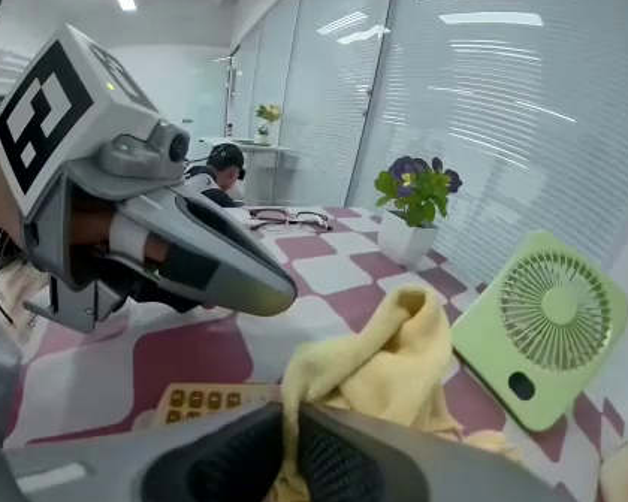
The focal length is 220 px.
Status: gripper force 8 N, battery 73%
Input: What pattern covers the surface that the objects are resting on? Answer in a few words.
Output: A wavy pink and white check
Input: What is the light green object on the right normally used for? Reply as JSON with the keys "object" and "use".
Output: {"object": "fan", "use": "blowing air to cool people"}
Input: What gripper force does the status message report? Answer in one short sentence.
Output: The gripper force is 8 N.
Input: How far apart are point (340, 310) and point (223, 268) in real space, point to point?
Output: 14.2 centimeters
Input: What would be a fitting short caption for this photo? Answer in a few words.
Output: Gripper holding a yellow cloth
